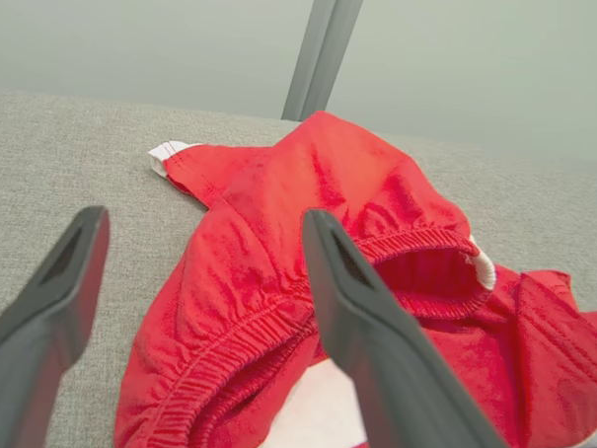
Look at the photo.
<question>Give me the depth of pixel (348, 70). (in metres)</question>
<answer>0.784 metres.</answer>
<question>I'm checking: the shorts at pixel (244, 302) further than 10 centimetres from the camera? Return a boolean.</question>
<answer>True</answer>
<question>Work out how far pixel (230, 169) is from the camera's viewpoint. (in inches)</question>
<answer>12.8 inches.</answer>
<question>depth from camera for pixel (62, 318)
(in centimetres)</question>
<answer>7.2 centimetres.</answer>
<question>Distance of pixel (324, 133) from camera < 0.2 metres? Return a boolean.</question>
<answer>False</answer>
